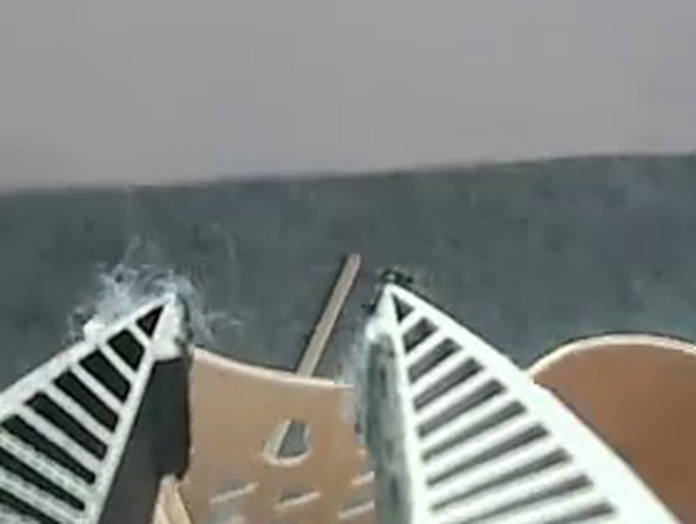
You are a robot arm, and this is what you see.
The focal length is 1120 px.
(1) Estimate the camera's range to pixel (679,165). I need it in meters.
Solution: 0.608m
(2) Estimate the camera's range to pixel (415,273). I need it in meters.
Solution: 0.504m
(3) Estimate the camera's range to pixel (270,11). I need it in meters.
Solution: 0.452m
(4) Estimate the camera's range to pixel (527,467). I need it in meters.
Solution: 0.100m
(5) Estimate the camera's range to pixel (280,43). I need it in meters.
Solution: 0.468m
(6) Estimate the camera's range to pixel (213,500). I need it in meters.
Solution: 0.275m
